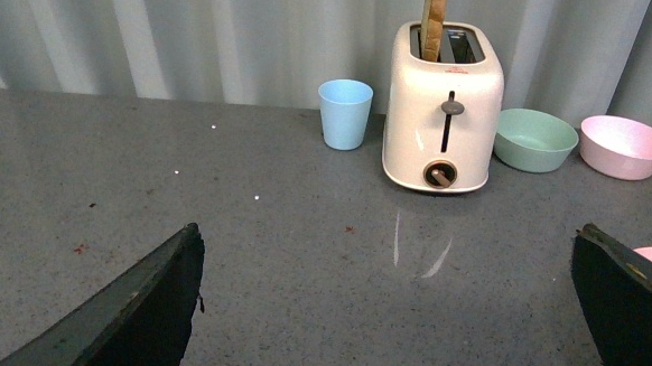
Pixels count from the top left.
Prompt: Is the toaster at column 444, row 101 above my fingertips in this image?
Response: yes

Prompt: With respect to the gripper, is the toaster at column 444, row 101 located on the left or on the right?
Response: right

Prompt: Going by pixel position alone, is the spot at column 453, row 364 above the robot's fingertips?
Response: no

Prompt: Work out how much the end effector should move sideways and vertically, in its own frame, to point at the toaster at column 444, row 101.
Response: right by 9.9cm, down by 13.2cm

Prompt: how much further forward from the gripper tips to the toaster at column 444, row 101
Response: 36.9cm

